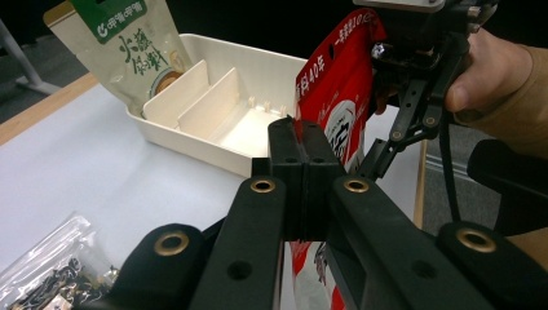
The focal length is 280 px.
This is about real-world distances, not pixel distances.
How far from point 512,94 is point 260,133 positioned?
268mm

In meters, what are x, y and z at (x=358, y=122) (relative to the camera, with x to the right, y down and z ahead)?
(0.061, -0.024, 0.201)

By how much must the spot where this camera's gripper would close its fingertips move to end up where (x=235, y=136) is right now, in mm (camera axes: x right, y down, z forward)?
(-56, -21, 274)

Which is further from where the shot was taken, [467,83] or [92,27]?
[92,27]

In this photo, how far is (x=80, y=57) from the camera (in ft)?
0.921

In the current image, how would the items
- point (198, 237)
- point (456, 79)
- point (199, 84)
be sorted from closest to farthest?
point (198, 237) → point (456, 79) → point (199, 84)

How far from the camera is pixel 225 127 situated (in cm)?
39.3

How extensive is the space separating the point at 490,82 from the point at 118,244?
13.84 inches

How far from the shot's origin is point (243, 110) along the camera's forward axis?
0.417m

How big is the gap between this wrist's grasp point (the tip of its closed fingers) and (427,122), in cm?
12.6

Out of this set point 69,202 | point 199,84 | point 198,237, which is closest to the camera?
point 198,237

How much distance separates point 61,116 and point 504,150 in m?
0.601

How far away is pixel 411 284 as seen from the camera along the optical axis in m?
0.048

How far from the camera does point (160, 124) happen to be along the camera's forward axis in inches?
13.94

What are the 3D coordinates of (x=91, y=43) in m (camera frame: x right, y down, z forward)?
(-0.187, -0.115, 0.285)

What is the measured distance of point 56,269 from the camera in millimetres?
248

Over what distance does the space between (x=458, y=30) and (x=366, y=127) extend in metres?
0.223

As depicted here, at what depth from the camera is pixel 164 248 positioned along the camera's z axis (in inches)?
2.34

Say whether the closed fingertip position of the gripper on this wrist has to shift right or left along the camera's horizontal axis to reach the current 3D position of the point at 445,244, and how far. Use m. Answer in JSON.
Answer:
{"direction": "right", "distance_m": 0.032}

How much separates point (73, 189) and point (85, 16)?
0.188m

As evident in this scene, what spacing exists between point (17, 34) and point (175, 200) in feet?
7.712

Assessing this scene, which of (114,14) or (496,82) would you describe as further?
(114,14)

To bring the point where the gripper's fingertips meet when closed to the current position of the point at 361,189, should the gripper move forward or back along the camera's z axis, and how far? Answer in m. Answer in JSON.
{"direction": "back", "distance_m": 0.029}

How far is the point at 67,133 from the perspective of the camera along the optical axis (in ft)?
1.259

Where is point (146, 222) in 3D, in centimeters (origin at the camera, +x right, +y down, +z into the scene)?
(-13.3, 7.1, 29.3)

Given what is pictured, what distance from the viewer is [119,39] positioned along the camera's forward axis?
31.1 cm

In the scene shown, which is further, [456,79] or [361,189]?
[456,79]
